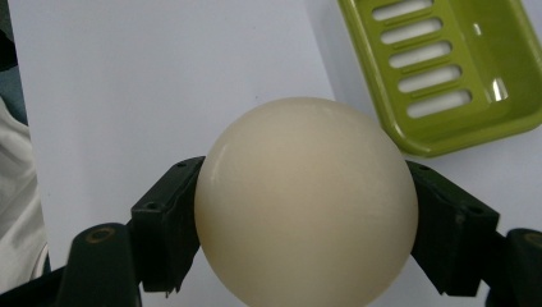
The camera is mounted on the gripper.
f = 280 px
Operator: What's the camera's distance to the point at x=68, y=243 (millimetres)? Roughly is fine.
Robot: 183
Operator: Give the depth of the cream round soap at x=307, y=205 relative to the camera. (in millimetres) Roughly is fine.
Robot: 72
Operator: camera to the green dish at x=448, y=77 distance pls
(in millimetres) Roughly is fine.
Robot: 178
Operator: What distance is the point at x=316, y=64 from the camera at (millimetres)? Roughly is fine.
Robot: 190
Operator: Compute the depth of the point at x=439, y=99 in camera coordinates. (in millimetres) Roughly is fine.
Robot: 176
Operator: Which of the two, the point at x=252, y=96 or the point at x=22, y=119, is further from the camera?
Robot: point at x=22, y=119
